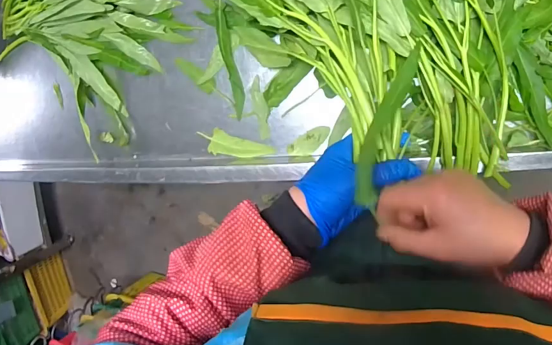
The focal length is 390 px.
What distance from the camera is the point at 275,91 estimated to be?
18.77 inches

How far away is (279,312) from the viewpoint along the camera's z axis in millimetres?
230

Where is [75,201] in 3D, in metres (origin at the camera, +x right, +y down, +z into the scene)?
(-1.056, 0.163, 1.845)

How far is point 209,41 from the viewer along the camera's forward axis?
1.587ft

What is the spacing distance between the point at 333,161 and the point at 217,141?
20.6 centimetres

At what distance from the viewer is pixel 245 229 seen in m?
0.335

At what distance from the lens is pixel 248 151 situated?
1.670 feet

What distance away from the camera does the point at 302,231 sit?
0.344 metres

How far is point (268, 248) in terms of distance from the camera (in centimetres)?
32.6

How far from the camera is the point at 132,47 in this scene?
1.717 feet

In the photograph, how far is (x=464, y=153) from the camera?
1.279 ft

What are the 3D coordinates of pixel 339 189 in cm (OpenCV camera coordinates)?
(5.5, 1.5, 33.9)

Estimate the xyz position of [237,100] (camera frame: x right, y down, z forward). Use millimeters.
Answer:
(-52, -91, 496)
